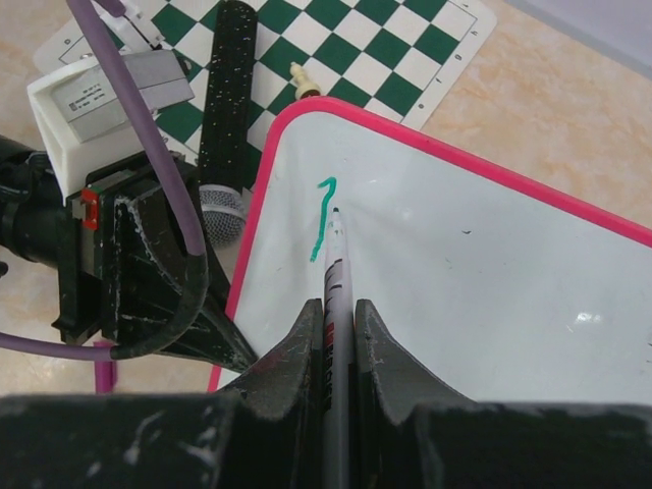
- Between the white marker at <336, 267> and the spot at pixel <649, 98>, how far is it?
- 0.472 meters
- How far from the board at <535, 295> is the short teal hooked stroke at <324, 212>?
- 0.106 meters
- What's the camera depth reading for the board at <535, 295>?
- 0.198 meters
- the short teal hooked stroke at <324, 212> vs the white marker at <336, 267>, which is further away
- the short teal hooked stroke
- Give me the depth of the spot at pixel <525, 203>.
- 0.181 meters
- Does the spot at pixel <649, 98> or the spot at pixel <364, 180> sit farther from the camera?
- the spot at pixel <649, 98>
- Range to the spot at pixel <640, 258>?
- 0.175 meters
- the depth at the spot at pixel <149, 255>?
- 0.223 meters
